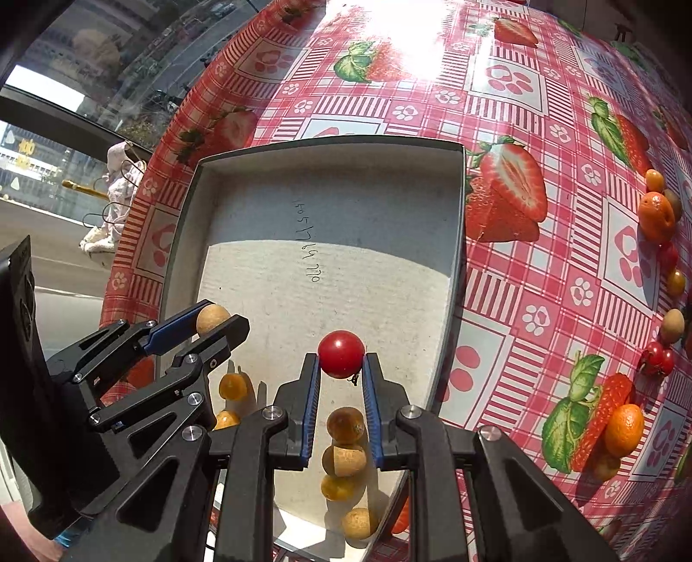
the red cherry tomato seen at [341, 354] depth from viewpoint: 11.9 cm
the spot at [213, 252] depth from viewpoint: 21.0 cm
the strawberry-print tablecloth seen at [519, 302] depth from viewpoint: 13.2 cm
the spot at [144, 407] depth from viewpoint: 8.7 cm
